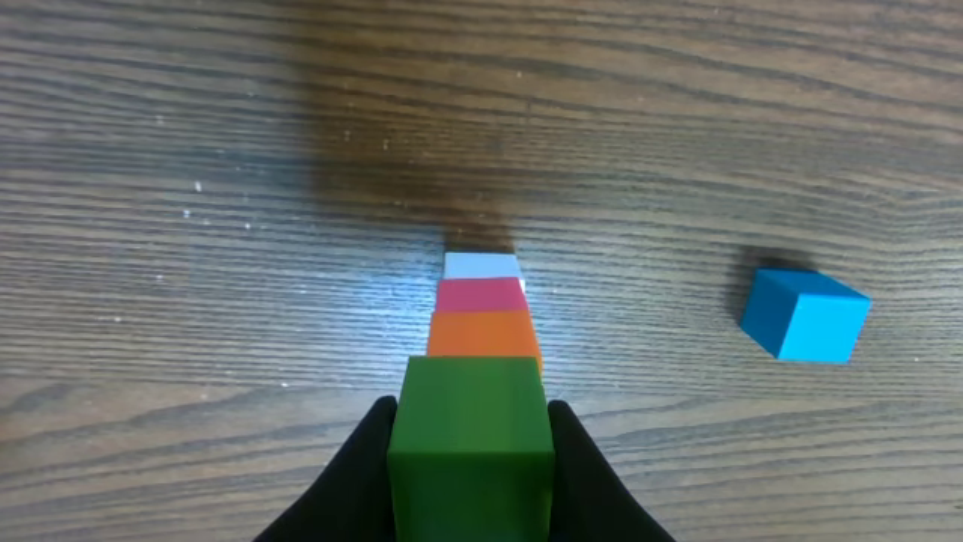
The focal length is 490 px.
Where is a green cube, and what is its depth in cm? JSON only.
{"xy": [470, 450], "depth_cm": 7.4}
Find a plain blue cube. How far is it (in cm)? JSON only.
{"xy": [807, 313], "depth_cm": 16.6}
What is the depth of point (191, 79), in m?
0.155
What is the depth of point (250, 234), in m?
0.173
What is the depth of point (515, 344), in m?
0.114
